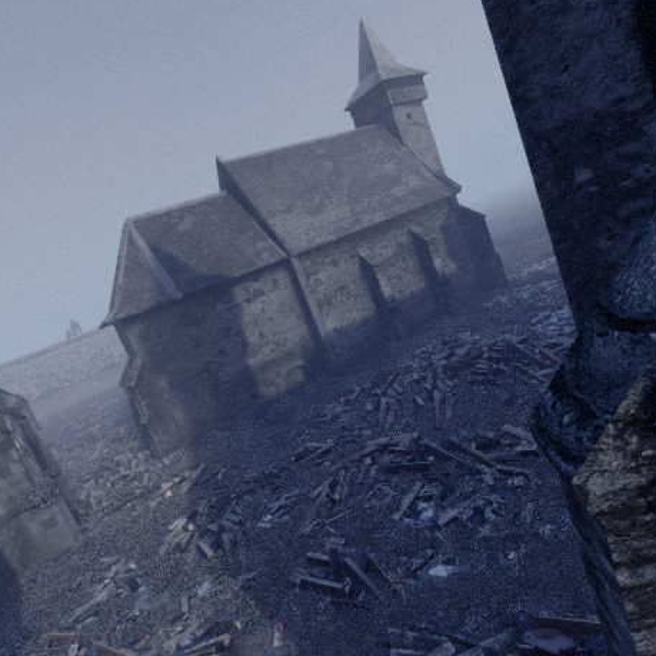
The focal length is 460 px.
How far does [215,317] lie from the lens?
72.2ft

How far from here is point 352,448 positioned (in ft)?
46.9

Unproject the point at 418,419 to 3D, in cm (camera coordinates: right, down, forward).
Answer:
(291, 297, 1499)

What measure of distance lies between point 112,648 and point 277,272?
58.0 ft

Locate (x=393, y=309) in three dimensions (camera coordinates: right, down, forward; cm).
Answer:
(361, -104, 2558)

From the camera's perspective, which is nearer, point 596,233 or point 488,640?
point 596,233

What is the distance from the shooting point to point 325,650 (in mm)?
7509

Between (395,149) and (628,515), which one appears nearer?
(628,515)

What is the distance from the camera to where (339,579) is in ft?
29.8

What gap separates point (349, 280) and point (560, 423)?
23.3m

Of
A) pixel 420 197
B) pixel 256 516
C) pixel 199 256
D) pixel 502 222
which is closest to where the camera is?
pixel 256 516

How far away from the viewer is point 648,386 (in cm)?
205

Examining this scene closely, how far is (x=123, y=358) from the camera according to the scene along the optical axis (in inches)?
2643

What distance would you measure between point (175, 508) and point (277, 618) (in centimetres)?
711

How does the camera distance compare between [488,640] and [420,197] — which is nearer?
[488,640]

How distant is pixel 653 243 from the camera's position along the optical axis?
237 cm

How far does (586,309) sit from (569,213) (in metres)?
1.14

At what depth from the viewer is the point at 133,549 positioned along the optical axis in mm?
13644

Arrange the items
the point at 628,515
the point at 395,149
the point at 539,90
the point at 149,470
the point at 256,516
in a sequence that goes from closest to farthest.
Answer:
1. the point at 628,515
2. the point at 539,90
3. the point at 256,516
4. the point at 149,470
5. the point at 395,149

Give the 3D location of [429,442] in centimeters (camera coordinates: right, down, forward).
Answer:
(283, 321, 1293)

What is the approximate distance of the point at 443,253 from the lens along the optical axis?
29.6m

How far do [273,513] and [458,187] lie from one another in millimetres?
24206

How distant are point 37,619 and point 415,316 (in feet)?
73.4
